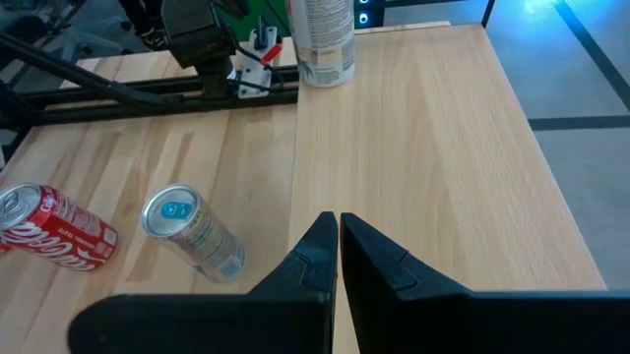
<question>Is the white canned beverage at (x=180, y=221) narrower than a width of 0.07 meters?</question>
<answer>Yep</answer>
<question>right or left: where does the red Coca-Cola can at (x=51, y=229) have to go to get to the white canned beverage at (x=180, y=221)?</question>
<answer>Right</answer>
